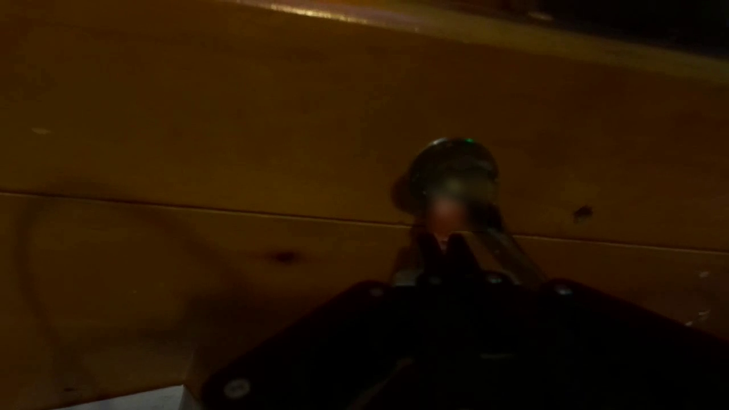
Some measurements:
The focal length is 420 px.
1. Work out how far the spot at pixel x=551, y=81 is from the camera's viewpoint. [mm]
Around 160 mm.
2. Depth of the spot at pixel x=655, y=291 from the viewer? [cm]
23.2 cm or so.
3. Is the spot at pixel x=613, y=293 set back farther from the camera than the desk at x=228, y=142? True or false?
True
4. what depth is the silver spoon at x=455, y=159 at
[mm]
170 mm from the camera.
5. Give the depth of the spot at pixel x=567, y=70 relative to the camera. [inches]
The camera is 6.2 in from the spot at pixel x=567, y=70.
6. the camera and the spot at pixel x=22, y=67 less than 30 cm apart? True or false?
True
